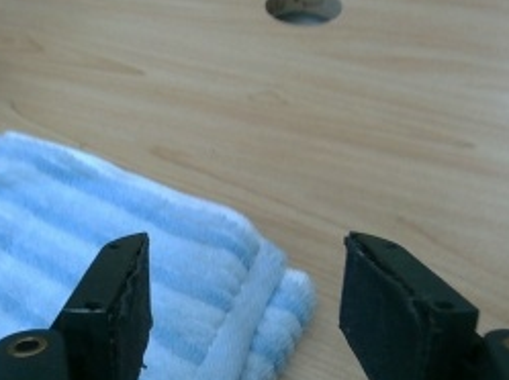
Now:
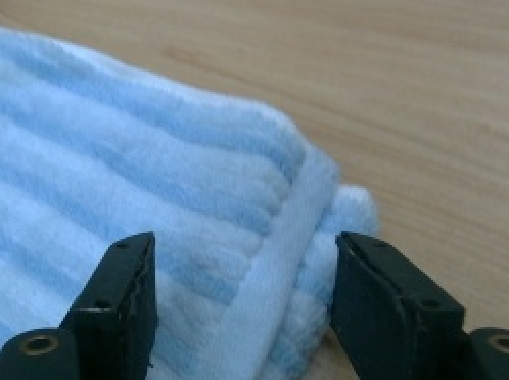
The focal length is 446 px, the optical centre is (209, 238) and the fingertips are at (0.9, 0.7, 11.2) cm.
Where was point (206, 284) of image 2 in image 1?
[183, 348]
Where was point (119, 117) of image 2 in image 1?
[117, 213]
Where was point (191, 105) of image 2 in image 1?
[173, 205]
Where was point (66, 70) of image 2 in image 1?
[76, 173]
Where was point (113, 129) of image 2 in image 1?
[112, 222]
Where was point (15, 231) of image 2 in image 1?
[35, 305]
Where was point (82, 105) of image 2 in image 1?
[89, 202]
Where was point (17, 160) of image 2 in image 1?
[36, 246]
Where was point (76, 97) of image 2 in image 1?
[83, 195]
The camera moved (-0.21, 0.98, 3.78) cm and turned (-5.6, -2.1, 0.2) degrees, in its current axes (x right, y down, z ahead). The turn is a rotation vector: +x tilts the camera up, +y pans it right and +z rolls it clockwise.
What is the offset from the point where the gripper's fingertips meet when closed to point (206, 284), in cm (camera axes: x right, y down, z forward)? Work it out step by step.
Same point in image 1: (183, 348)
Lens distortion: small
With the camera's turn undone = (183, 348) rotated by (5.6, 2.1, -0.2) degrees = (200, 303)
Shift in y = 303 - 284 = 19 px
Pixels from centre = 303 - 238 = 65 px
Depth = (focal length * move down - pixels from centre * move ahead) / shift = (446 * 0.98 - 65 * 3.78) / 19 = (437.08 - 245.7) / 19 = 191.38 / 19 = 10.1 cm
Right of the camera = (x - centre x) * depth / focal length = (206 - 209) * 10.1 / 446 = -0.1 cm
Down from the camera = (y - centre y) * depth / focal length = (284 - 238) * 10.1 / 446 = 1.0 cm
Offset = (right, down, depth) - fingertips = (-0.1, 1.0, 10.1) - (0.9, 0.7, 11.2) = (-1.0, 0.3, -1.1) cm
Between the fingers? yes
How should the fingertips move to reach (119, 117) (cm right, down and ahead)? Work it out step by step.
Same point in image 1: (117, 213)
Lens distortion: small
With the camera's turn undone = (117, 213) rotated by (5.6, 2.1, -0.2) degrees = (133, 170)
Shift in y = 170 - 117 = 53 px
Pixels from centre = 170 - 238 = -68 px
Depth = (focal length * move down - pixels from centre * move ahead) / shift = (446 * 0.98 - (-68) * 3.78) / 53 = (437.08 - (-257.04)) / 53 = 694.12 / 53 = 13.1 cm
Right of the camera = (x - centre x) * depth / focal length = (119 - 209) * 13.1 / 446 = -2.6 cm
Down from the camera = (y - centre y) * depth / focal length = (117 - 238) * 13.1 / 446 = -3.6 cm
Offset = (right, down, depth) - fingertips = (-2.6, -3.6, 13.1) - (0.9, 0.7, 11.2) = (-3.5, -4.3, 1.9) cm
Between the fingers? no
